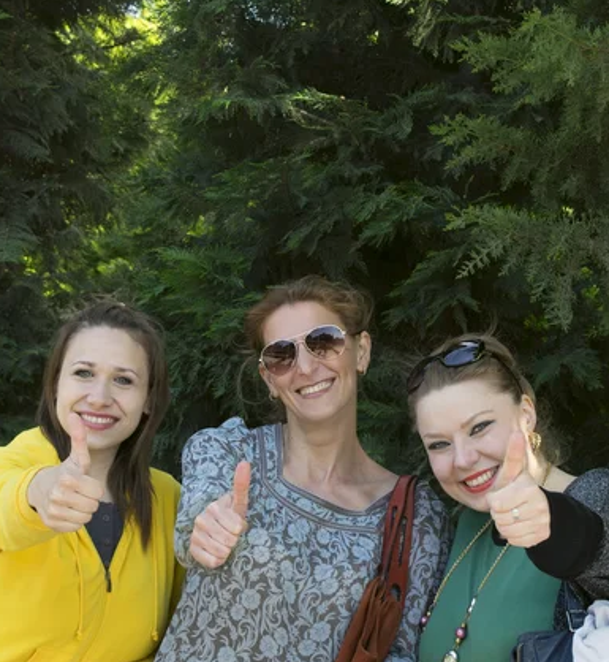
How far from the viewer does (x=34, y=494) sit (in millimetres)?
2259

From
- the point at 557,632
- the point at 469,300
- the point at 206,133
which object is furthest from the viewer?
the point at 206,133

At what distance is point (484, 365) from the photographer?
254cm

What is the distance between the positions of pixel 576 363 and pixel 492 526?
172cm

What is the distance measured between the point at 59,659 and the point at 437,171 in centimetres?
285

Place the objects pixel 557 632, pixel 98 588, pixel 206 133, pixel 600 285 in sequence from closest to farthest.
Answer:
pixel 557 632 < pixel 98 588 < pixel 600 285 < pixel 206 133

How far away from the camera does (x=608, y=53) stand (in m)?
2.96

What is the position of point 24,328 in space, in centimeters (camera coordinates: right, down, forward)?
(-145, -1, 542)

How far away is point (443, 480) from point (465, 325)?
1786 mm

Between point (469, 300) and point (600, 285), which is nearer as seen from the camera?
point (600, 285)

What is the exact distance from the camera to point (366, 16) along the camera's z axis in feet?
15.5

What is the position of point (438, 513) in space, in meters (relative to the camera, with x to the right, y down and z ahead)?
(0.35, 0.47, 2.68)

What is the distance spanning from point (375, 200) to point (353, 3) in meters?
1.04

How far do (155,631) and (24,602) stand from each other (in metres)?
0.37

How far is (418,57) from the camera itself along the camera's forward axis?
4.79 meters

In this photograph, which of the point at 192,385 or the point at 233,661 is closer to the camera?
the point at 233,661

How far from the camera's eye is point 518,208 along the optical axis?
13.6 feet

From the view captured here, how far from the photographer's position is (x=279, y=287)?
289cm

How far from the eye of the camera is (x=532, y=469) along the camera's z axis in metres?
2.27

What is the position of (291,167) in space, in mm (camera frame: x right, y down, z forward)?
(-53, -690, 4443)

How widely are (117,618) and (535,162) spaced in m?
2.00

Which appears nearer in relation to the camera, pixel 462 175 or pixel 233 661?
pixel 233 661

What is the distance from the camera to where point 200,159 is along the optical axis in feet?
16.5
